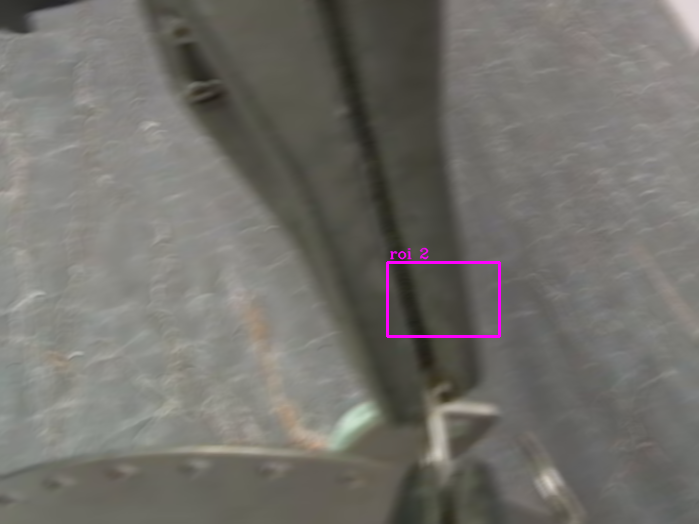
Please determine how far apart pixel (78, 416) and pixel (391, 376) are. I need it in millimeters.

267

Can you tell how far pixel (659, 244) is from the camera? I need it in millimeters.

495

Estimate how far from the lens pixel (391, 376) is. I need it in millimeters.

105

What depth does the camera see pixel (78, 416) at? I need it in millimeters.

340

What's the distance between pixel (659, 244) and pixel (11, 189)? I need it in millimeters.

406

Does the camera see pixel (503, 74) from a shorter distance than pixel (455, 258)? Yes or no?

no

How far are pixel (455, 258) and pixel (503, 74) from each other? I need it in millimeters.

481

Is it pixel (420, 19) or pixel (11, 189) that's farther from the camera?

pixel (11, 189)

